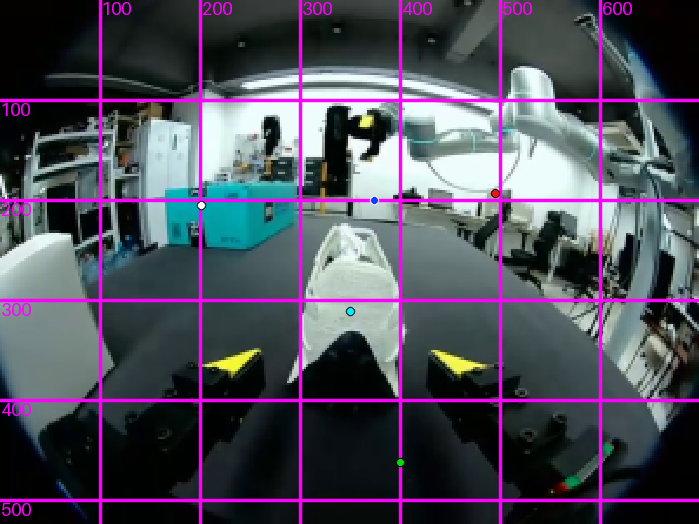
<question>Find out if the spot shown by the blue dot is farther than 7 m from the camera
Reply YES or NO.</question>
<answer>NO.</answer>
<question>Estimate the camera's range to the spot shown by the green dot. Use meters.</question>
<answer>About 0.11 m.</answer>
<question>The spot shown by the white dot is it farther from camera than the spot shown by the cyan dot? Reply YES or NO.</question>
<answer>YES.</answer>
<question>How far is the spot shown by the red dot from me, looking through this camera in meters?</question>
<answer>About 2.97 m.</answer>
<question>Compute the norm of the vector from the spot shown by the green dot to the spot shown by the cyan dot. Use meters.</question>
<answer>About 0.12 m.</answer>
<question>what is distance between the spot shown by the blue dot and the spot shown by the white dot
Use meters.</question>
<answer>About 2.98 m.</answer>
